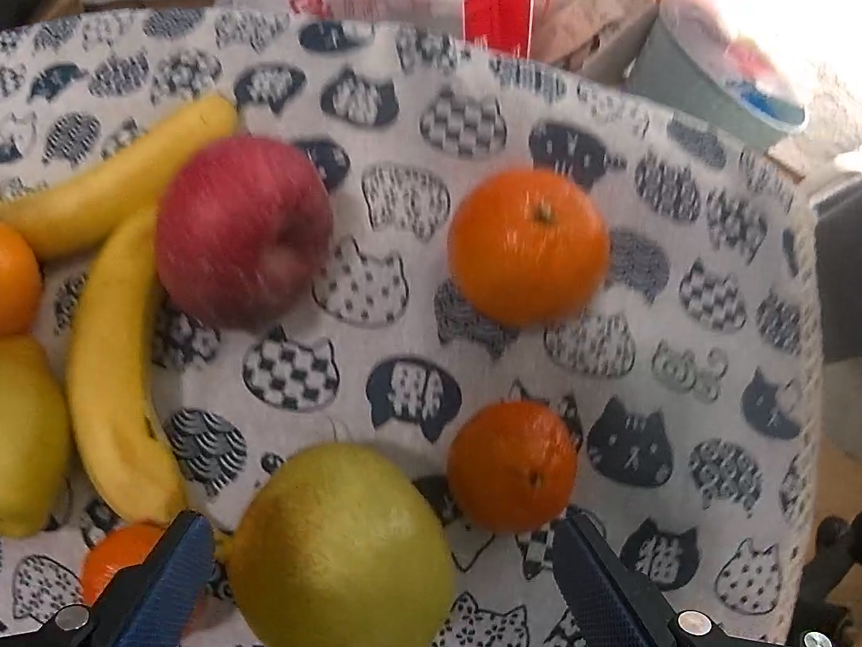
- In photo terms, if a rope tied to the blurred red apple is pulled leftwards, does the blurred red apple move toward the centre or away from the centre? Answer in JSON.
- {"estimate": "away from the centre"}
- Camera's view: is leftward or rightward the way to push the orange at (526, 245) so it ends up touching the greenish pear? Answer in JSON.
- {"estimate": "leftward"}
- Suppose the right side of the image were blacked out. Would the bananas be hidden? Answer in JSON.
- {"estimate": "no"}
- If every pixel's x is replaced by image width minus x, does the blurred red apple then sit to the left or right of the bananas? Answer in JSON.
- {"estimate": "left"}
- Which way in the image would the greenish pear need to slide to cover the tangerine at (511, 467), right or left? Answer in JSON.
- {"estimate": "right"}
